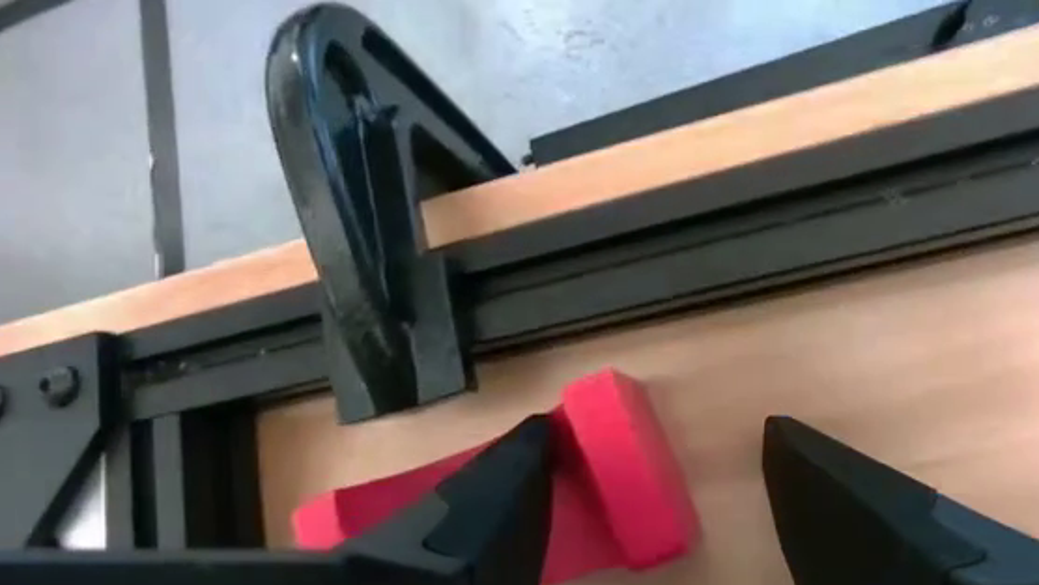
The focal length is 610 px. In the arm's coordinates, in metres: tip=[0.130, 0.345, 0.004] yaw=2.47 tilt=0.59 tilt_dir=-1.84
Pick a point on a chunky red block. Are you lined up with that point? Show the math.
Chunky red block: at (621, 470)
Spot straight below the gripper: (644, 448)
Error right in the picture ≈ 0.000 m
Error up in the picture ≈ -0.004 m
Picture right, in the arm's axes = (cos(yaw), sin(yaw)) = (cos(2.47), sin(2.47)) = (-0.783, 0.622)
Picture up, in the arm's axes = (-sin(yaw), cos(yaw)) = (-0.622, -0.783)
Move = error right * picture right + error up * picture up = 0.000 * (-0.783, 0.622) + (-0.004) * (-0.622, -0.783) = (0.002, 0.003) m
New position = tip + move = (0.130, 0.345) + (0.002, 0.003) = (0.132, 0.348) m
Length of the move = sqrt(0.002^2 + 0.003^2) = 0.004 m
Lined up (within 0.02 m)? 0.004 < 0.02, so yes
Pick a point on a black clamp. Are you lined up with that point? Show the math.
Black clamp: at (361, 245)
Spot straight below the gripper: (644, 448)
Error right in the picture ≈ -0.041 m
Error up in the picture ≈ 0.032 m
Picture right, in the arm's axes = (cos(yaw), sin(yaw)) = (cos(2.47), sin(2.47)) = (-0.783, 0.622)
Picture up, in the arm's axes = (-sin(yaw), cos(yaw)) = (-0.622, -0.783)
Move = error right * picture right + error up * picture up = -0.041 * (-0.783, 0.622) + 0.032 * (-0.622, -0.783) = (0.012, -0.051) m
New position = tip + move = (0.130, 0.345) + (0.012, -0.051) = (0.142, 0.294) m
Length of the move = sqrt(0.012^2 + (-0.051)^2) = 0.052 m
Lined up (within 0.02 m)? 0.052 >= 0.02, so no
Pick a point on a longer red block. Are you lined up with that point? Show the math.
Longer red block: at (369, 501)
Spot straight below the gripper: (644, 448)
Error right in the picture ≈ -0.047 m
Error up in the picture ≈ -0.010 m
Picture right, in the arm's axes = (cos(yaw), sin(yaw)) = (cos(2.47), sin(2.47)) = (-0.783, 0.622)
Picture up, in the arm's axes = (-sin(yaw), cos(yaw)) = (-0.622, -0.783)
Move = error right * picture right + error up * picture up = -0.047 * (-0.783, 0.622) + (-0.010) * (-0.622, -0.783) = (0.043, -0.021) m
New position = tip + move = (0.130, 0.345) + (0.043, -0.021) = (0.173, 0.324) m
Length of the move = sqrt(0.043^2 + (-0.021)^2) = 0.048 m
Lined up (within 0.02 m)? 0.048 >= 0.02, so no
